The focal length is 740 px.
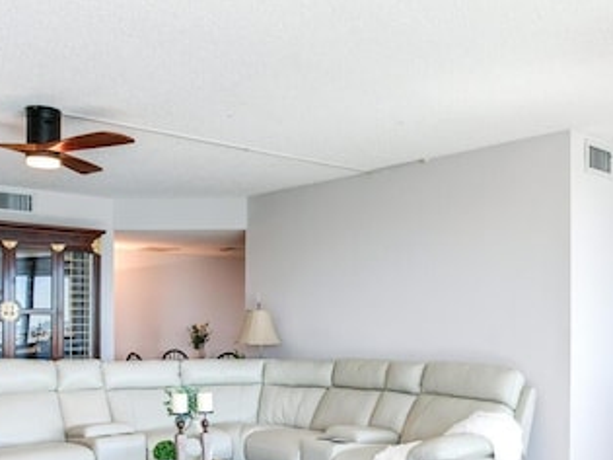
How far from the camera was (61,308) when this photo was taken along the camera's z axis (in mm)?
6575

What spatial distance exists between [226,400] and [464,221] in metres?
2.39

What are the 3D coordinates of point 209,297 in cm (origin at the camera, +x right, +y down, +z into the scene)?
(-128, 91, 991)

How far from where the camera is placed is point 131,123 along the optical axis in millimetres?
4636

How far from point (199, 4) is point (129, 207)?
467cm

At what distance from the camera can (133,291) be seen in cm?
1094

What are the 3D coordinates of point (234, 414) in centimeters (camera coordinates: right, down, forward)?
(-57, 147, 583)

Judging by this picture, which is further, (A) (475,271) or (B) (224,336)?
(B) (224,336)

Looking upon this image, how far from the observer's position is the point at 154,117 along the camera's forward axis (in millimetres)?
4509

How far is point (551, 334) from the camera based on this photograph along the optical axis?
14.3ft

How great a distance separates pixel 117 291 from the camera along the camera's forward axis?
1109cm

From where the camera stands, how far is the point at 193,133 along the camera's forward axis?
15.9 ft

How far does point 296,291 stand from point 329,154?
163cm

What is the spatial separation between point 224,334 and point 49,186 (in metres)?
3.64

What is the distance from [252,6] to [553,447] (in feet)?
9.96

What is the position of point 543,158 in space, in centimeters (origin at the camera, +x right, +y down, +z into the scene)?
(148, -44, 455)

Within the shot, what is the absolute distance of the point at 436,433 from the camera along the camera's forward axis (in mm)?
4420

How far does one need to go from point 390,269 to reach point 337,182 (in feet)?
3.30

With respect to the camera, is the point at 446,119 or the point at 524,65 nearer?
the point at 524,65

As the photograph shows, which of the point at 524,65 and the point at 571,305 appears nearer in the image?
the point at 524,65

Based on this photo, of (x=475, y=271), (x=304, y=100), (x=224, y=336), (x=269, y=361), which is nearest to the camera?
(x=304, y=100)

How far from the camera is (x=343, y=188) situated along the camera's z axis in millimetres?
6125

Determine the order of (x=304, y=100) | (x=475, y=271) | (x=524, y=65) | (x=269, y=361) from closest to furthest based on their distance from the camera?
1. (x=524, y=65)
2. (x=304, y=100)
3. (x=475, y=271)
4. (x=269, y=361)
